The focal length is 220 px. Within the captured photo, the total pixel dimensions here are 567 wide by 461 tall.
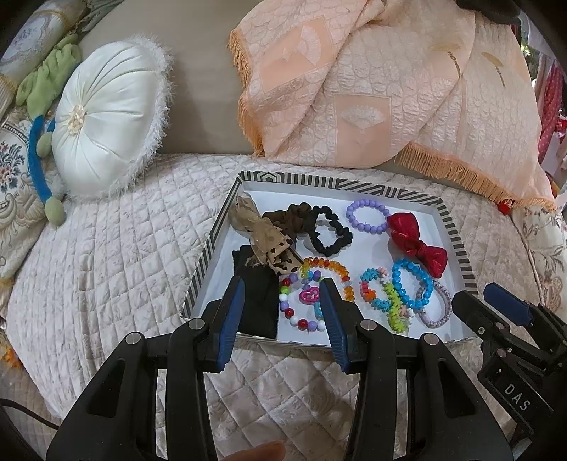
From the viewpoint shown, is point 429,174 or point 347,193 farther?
point 429,174

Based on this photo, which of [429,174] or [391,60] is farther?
[429,174]

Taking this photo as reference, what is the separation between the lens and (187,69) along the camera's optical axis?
0.331 meters

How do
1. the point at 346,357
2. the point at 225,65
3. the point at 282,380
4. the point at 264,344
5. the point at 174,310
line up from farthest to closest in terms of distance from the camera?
the point at 225,65
the point at 174,310
the point at 264,344
the point at 282,380
the point at 346,357

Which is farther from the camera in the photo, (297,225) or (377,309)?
(297,225)

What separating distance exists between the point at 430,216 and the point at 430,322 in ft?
0.613

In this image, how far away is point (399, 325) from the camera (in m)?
0.192

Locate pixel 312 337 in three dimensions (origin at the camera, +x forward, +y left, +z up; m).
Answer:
(0.197, -0.031, -0.103)

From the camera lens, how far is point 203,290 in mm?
221

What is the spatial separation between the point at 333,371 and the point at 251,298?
4.25 inches

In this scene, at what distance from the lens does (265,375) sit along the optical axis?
0.174 meters

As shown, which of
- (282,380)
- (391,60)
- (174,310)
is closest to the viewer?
(282,380)

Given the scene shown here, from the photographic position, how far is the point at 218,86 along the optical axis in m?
0.358

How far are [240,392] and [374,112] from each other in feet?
1.379

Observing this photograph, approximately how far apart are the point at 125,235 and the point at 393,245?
1.306ft

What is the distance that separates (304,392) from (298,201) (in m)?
0.247

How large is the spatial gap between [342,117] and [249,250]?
276mm

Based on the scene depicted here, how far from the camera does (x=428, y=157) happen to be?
12.57 inches

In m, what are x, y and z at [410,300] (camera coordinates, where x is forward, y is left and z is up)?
(0.208, -0.147, -0.076)

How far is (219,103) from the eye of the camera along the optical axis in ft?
1.252

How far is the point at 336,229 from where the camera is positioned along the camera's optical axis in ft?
0.928

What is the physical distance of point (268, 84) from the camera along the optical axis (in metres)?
0.290

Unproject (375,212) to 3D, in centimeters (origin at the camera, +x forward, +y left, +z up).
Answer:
(30.4, -14.1, 2.9)
